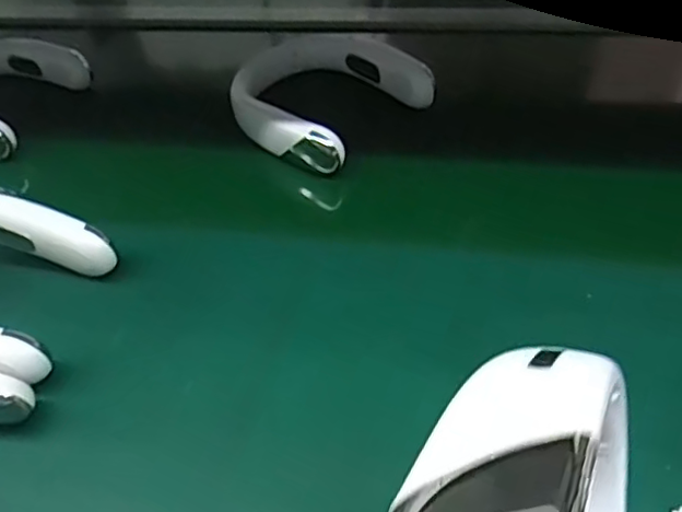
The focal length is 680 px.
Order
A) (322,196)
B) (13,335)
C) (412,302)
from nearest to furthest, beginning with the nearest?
(13,335), (412,302), (322,196)

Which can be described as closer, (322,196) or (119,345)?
(119,345)

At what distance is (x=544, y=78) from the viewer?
717mm

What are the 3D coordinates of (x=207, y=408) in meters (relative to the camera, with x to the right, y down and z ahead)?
(-0.103, 0.117, 0.522)

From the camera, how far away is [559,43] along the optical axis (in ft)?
2.317

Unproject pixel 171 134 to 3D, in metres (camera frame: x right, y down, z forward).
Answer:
(-0.285, -0.204, 1.134)

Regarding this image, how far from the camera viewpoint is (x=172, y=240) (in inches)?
26.89

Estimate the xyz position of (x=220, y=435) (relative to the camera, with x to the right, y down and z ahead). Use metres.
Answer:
(-0.090, 0.133, 0.503)

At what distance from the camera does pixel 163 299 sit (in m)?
0.621

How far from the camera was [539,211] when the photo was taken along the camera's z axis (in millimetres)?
727

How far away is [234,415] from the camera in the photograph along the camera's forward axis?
51.4cm

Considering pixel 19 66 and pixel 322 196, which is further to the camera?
pixel 19 66

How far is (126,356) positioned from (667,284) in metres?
0.501

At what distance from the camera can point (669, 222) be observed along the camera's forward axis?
26.80 inches

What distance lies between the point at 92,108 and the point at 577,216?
0.714 meters

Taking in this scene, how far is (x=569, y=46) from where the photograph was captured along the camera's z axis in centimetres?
70.3

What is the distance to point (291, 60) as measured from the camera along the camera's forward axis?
81.3 cm

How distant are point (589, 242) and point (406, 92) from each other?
0.253 metres

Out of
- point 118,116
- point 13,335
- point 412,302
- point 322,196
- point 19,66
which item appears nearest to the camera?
point 13,335

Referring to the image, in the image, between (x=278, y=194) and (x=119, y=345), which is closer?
(x=119, y=345)

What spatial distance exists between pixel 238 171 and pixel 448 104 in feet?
0.809

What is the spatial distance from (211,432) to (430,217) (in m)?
0.341

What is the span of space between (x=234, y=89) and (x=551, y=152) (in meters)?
0.353
